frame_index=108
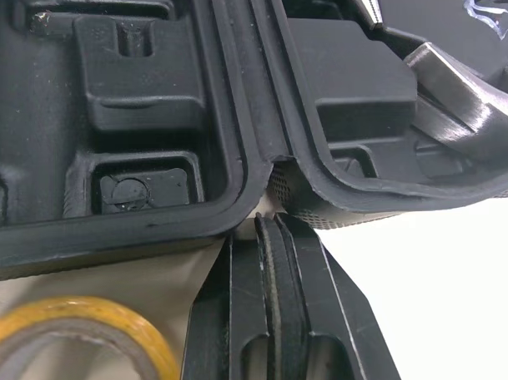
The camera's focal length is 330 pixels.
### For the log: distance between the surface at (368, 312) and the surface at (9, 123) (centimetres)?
around 9.6 cm

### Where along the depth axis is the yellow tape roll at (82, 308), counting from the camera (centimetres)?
around 6.2 cm

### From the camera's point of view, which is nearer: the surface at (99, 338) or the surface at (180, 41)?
the surface at (99, 338)

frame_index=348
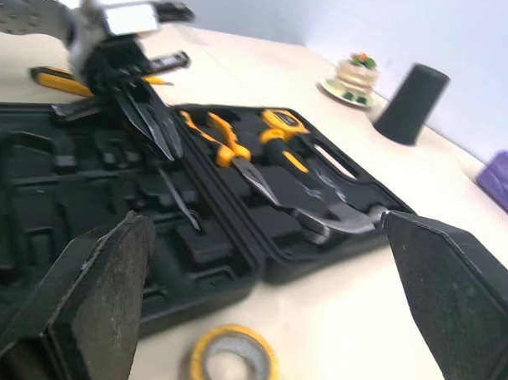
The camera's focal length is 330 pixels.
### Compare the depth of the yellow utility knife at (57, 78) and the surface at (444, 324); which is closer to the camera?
the surface at (444, 324)

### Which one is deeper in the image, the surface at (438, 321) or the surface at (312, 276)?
the surface at (312, 276)

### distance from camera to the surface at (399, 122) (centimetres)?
around 56.1 cm

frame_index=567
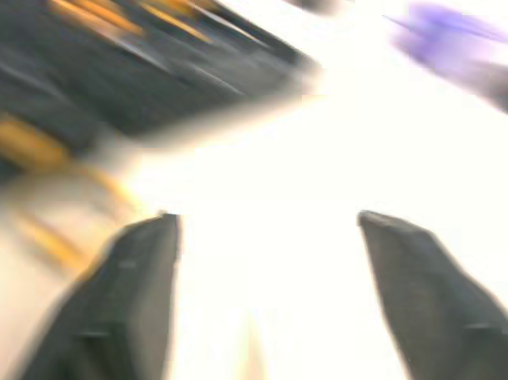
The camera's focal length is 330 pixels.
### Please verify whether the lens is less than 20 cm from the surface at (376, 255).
yes

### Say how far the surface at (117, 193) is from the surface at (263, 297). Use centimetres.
around 8.8 cm

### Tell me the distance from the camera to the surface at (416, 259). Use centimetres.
around 7.2 cm

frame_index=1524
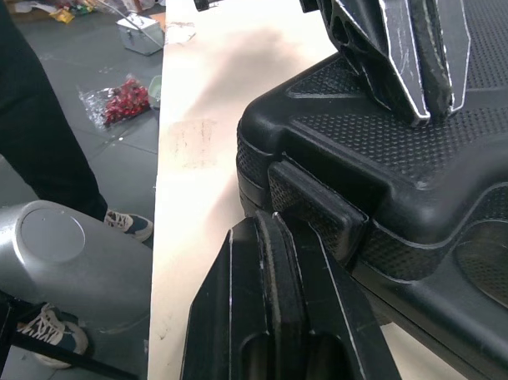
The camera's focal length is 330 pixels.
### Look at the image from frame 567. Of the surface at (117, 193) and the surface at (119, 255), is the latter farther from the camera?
no

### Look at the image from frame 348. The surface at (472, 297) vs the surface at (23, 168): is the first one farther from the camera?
no

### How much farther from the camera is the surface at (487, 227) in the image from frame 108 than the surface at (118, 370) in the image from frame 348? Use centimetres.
5.4 cm

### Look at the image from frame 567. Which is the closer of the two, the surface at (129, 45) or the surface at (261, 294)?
the surface at (261, 294)

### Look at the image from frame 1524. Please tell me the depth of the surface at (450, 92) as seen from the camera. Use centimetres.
around 8.1 cm

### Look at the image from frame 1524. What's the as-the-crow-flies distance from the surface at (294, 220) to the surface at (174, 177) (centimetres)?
around 9.8 cm

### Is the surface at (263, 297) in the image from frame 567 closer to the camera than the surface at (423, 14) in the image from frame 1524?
no

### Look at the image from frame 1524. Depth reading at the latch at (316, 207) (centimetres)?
around 8.4 cm

